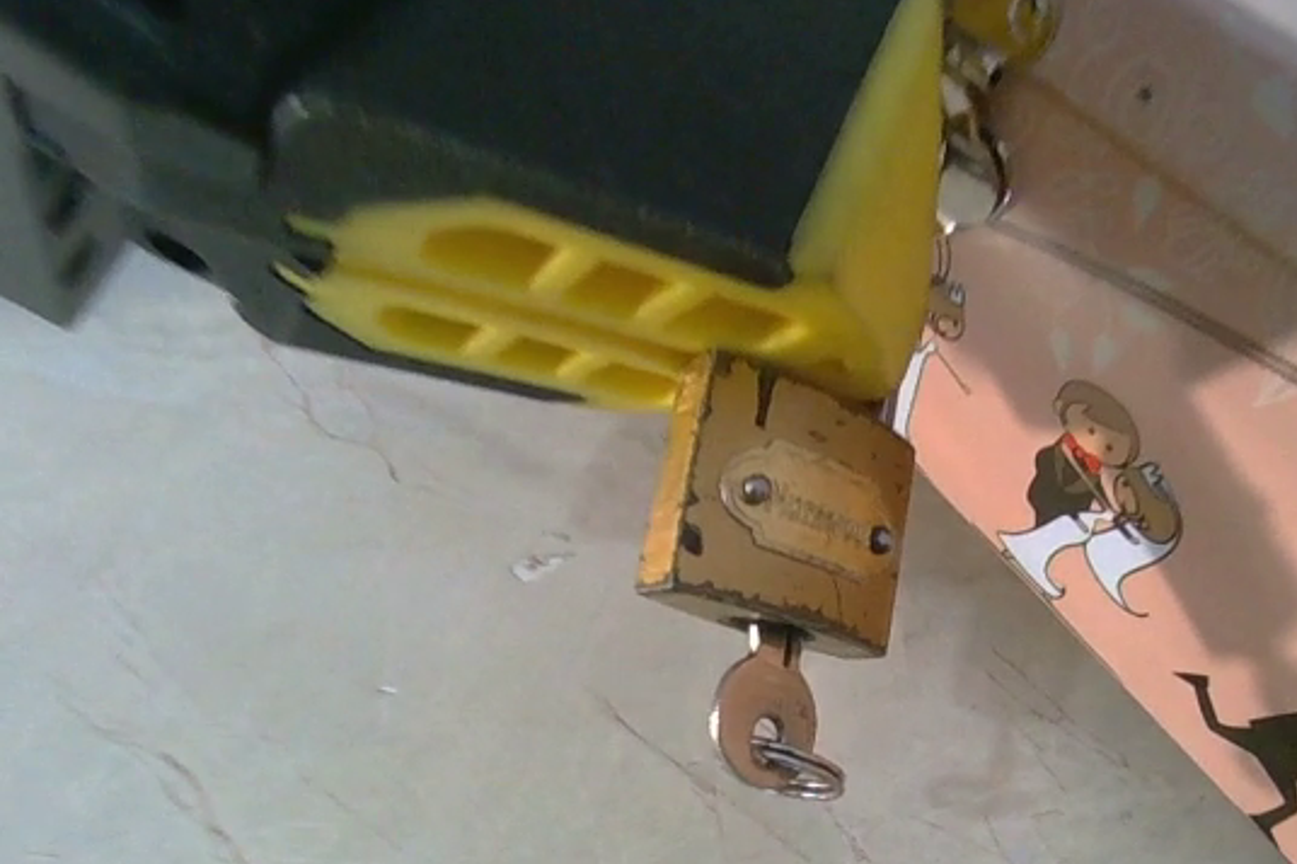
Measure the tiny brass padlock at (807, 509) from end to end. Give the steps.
Actual span ~ 2.6 cm
Edges: (661, 478), (900, 530)
Apparent span = sqrt((900 - 661)**2 + (530 - 478)**2) = 245 px
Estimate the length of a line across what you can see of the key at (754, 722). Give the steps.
Actual span ~ 1.2 cm
Edges: (711, 736), (813, 705)
Apparent span = sqrt((813 - 711)**2 + (736 - 705)**2) = 107 px
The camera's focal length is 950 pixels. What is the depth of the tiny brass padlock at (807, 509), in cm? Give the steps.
Depth = focal length * actual span / apparent span = 950 * 2.6 / 245 = 10.1 cm
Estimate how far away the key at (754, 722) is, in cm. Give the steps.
Depth = focal length * actual span / apparent span = 950 * 1.2 / 107 = 10.7 cm
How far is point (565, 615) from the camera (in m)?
0.179
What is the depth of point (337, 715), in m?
0.170
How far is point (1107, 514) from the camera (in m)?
0.131
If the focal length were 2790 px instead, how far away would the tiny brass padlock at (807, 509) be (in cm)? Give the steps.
Depth = focal length * actual span / apparent span = 2790 * 2.6 / 245 = 29.6 cm
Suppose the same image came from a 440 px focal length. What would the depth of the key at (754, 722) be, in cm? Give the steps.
Depth = focal length * actual span / apparent span = 440 * 1.2 / 107 = 4.9 cm
